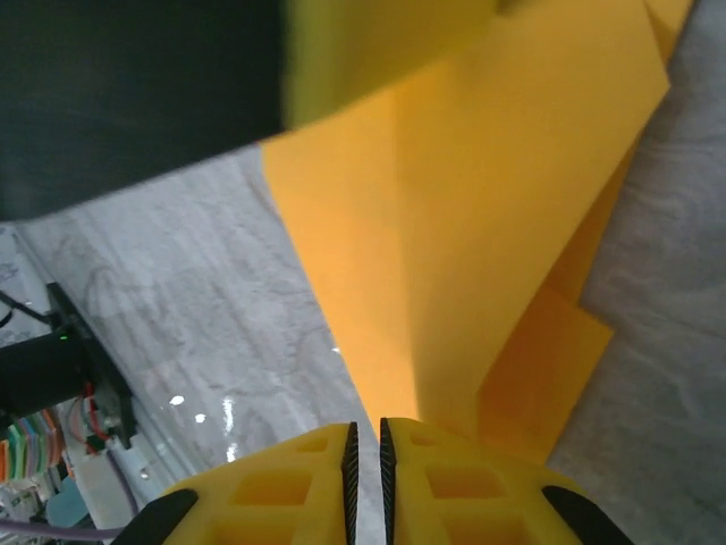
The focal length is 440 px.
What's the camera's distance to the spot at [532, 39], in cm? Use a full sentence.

The spot at [532, 39] is at a depth of 6.9 cm.

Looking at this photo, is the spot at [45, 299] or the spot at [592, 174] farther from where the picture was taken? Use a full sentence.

Of the spot at [45, 299] and the spot at [592, 174], the one sitting further away is the spot at [45, 299].

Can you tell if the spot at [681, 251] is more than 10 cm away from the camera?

no

